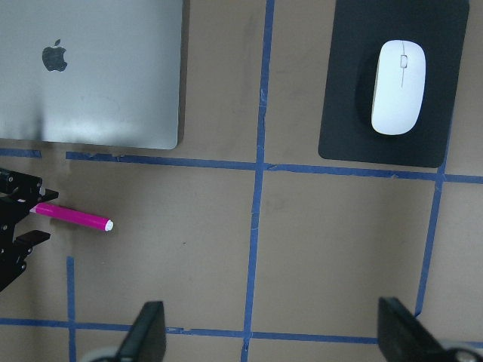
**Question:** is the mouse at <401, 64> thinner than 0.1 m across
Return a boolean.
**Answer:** true

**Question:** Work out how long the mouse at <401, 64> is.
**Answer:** 0.112 m

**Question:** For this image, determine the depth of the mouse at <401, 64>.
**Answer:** 0.415 m

